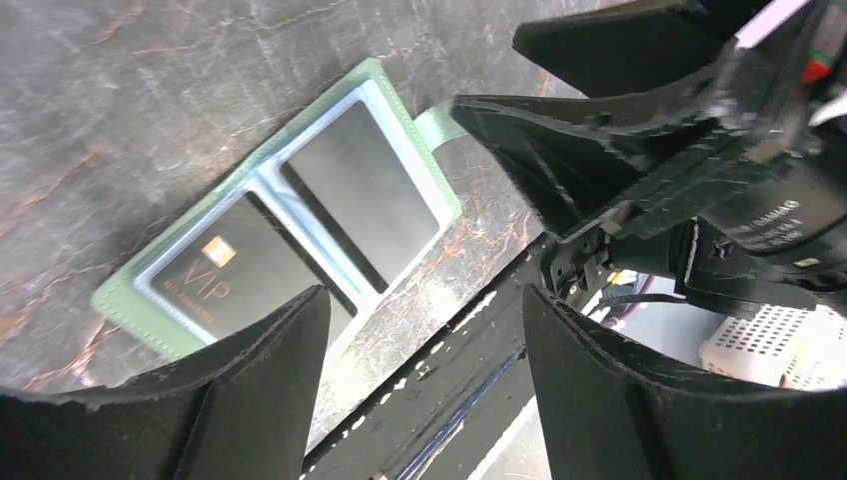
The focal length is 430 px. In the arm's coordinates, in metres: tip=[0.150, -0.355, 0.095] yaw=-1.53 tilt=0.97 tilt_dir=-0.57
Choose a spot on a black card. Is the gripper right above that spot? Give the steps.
Black card: at (242, 269)
Spot straight below the gripper: (320, 262)
Gap right in the picture: about -0.036 m
Gap up in the picture: about 0.001 m
Picture right, in the arm's axes = (cos(yaw), sin(yaw)) = (cos(-1.53), sin(-1.53)) = (0.041, -0.999)
Picture up, in the arm's axes = (-sin(yaw), cos(yaw)) = (0.999, 0.041)
Move = gap right * picture right + gap up * picture up = -0.036 * (0.041, -0.999) + 0.001 * (0.999, 0.041) = (0.000, 0.036) m
New position = tip + move = (0.150, -0.355) + (0.000, 0.036) = (0.150, -0.319) m
Distance to move = sqrt(0.000^2 + 0.036^2) = 0.036 m
Lined up (within 0.02 m)? 0.036 >= 0.02, so no
